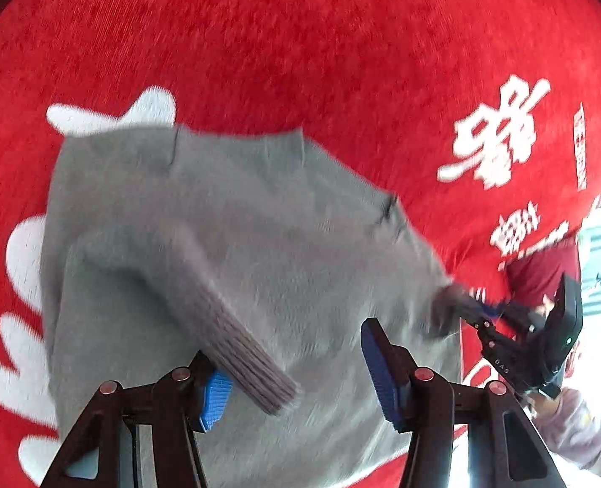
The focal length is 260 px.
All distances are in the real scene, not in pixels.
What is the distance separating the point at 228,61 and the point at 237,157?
8.2 centimetres

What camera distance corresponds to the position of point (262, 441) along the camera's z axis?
13.8cm

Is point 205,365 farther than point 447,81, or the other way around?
point 447,81

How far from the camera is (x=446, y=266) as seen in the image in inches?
17.60

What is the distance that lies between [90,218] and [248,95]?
0.504ft

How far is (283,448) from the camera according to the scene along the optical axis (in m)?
0.144

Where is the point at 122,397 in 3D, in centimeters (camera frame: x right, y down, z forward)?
(-6.1, 5.1, 6.1)

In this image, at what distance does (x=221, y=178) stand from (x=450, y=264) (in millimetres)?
461

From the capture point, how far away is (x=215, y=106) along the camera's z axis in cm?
19.1

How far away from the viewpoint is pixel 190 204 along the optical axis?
16.0 centimetres

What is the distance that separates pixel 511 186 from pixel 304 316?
0.427 metres

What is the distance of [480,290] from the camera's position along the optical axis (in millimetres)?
530

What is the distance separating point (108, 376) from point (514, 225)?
0.708m

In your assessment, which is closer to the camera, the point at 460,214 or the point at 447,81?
the point at 447,81

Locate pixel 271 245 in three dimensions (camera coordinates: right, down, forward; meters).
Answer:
(-0.021, 0.001, 0.189)

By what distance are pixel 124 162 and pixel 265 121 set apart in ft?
0.409

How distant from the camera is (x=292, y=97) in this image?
0.199 metres

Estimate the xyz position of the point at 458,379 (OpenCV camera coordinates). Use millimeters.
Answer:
(212, 178, 266)

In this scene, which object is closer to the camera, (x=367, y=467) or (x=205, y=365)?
(x=205, y=365)

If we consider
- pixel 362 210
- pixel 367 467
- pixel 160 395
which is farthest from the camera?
pixel 362 210

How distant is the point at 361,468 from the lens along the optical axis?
170mm

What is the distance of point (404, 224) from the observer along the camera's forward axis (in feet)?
1.053

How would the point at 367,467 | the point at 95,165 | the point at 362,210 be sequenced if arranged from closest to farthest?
the point at 95,165
the point at 367,467
the point at 362,210
